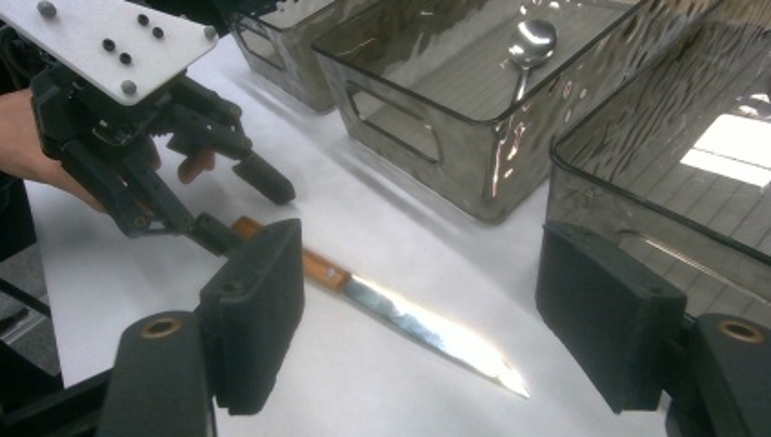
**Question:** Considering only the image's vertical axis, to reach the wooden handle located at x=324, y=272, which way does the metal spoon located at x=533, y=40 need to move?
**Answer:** down

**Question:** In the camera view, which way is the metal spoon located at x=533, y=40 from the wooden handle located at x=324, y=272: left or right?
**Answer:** right

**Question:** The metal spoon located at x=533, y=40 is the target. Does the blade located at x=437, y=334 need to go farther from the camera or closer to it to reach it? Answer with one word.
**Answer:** farther

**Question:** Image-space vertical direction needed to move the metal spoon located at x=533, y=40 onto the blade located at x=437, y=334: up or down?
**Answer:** down

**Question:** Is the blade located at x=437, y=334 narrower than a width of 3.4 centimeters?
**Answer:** yep

